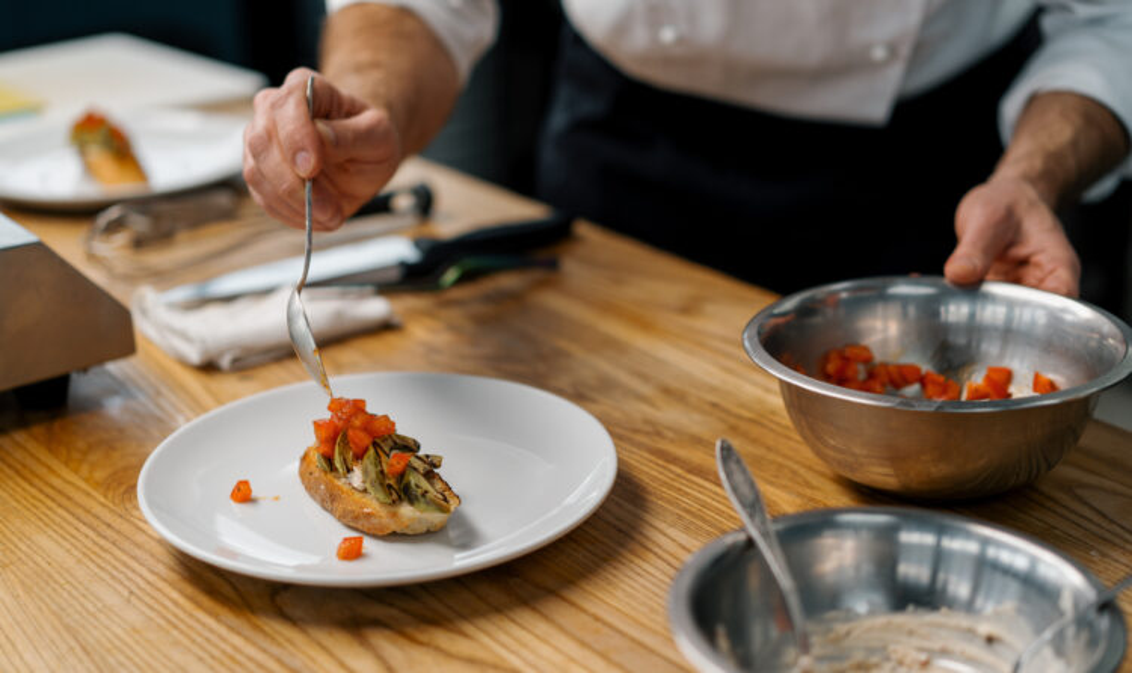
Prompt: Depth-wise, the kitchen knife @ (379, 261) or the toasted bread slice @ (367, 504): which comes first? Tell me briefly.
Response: The toasted bread slice sits closer.

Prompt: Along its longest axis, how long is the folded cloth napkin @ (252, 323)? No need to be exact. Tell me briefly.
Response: That's around 17 cm.

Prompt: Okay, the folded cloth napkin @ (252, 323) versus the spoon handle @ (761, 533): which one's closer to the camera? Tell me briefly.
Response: Going with the spoon handle.

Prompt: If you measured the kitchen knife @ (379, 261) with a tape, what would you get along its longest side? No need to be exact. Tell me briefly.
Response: Roughly 31 cm.

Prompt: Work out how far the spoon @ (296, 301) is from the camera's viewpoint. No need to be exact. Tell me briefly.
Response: 112 cm, roughly.

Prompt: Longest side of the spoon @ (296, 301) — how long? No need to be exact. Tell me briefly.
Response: I'd guess 19 cm.

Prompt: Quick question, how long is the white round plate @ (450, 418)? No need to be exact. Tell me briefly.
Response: 27 cm.

